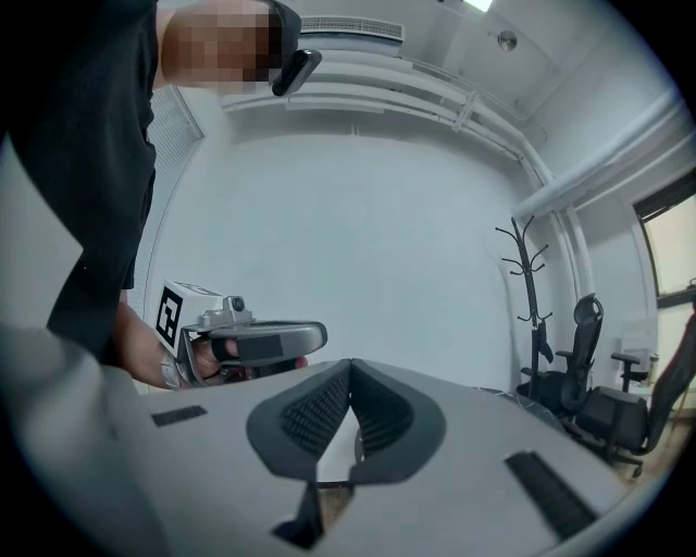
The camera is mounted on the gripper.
Operator: Is the surface at (249, 207) nearer the camera than the surface at (433, 192), or is it the reverse?
Options: the surface at (433, 192) | the surface at (249, 207)
Robot: the surface at (249, 207)
Operator: Which is closest to the camera between the surface at (367, 181) and the surface at (421, 134)?
Options: the surface at (367, 181) | the surface at (421, 134)
Robot: the surface at (367, 181)
Operator: I want to know how far the surface at (328, 194) is from the camera.
Options: 69.4 centimeters | 47.6 centimeters | 101.3 centimeters
Robot: 101.3 centimeters
Operator: What is the depth value of the surface at (362, 170)?
Options: 25.5 centimeters | 52.7 centimeters | 108.6 centimeters | 224.0 centimeters
Robot: 108.6 centimeters
